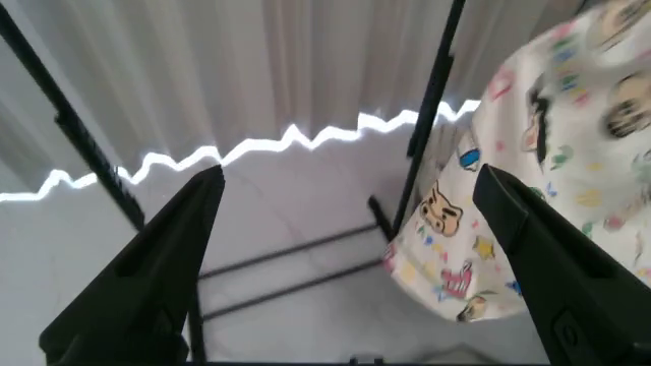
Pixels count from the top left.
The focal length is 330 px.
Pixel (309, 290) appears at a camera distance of 107.8cm.
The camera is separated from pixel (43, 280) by 103.6cm.
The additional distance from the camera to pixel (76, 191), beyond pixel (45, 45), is 37.5cm.
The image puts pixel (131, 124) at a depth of 108.8cm.
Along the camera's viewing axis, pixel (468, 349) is 101.1cm out.
